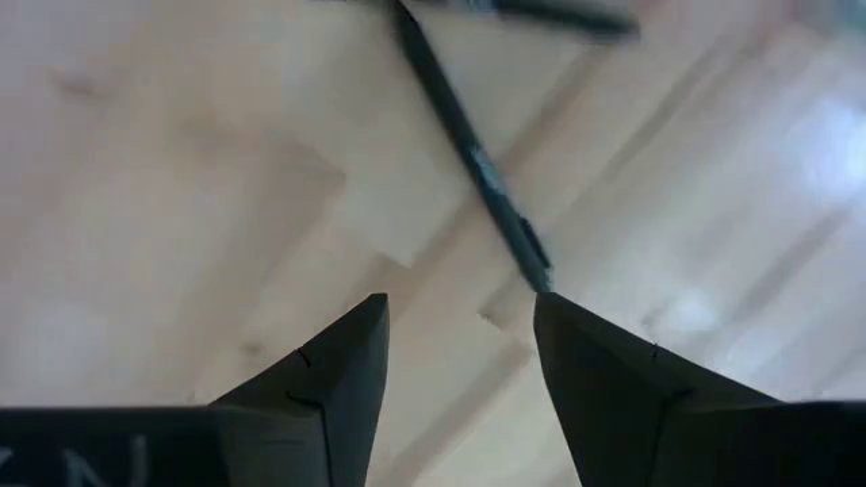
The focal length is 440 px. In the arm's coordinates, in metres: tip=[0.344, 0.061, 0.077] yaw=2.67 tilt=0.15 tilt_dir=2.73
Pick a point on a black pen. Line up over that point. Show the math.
Black pen: at (466, 149)
Spot straight below the gripper: (424, 216)
Error right in the image: about 0.018 m
Error up in the image: about 0.028 m
Image right, in the arm's axes = (cos(yaw), sin(yaw)) = (cos(2.67), sin(2.67)) = (-0.891, 0.454)
Image up, in the arm's axes = (-sin(yaw), cos(yaw)) = (-0.454, -0.891)
Move = error right * image right + error up * image up = 0.018 * (-0.891, 0.454) + 0.028 * (-0.454, -0.891) = (-0.029, -0.017) m
Target = tip + move = (0.344, 0.061) + (-0.029, -0.017) = (0.315, 0.044) m
Distance to move = sqrt((-0.029)^2 + (-0.017)^2) = 0.034 m
Lined up already (within 0.02 m)? 0.034 >= 0.02, so no
